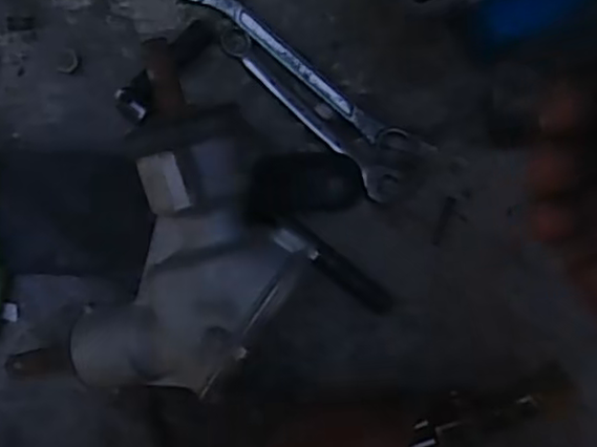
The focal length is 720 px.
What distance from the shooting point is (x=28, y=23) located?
498 mm

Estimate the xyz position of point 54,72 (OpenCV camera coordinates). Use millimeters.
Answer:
(-174, -107, 502)

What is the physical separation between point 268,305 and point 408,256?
0.522 ft

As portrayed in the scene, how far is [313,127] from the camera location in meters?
0.503

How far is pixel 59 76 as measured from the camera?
502 mm

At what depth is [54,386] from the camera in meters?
0.496

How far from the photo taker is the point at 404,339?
505mm

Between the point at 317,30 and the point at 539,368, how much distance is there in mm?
281

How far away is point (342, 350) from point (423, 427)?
0.076m

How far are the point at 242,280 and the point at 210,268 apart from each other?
1.8 centimetres

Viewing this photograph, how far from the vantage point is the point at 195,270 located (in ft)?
1.232

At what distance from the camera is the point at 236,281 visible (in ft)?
1.226

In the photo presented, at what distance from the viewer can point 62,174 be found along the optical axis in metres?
0.456

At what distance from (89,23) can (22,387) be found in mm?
258

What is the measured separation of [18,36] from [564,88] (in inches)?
14.72

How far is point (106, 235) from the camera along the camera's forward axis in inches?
18.71

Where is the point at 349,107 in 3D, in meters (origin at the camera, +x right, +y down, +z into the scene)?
(0.036, -0.081, 0.497)

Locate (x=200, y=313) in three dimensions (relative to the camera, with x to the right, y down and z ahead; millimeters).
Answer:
(-51, 47, 375)
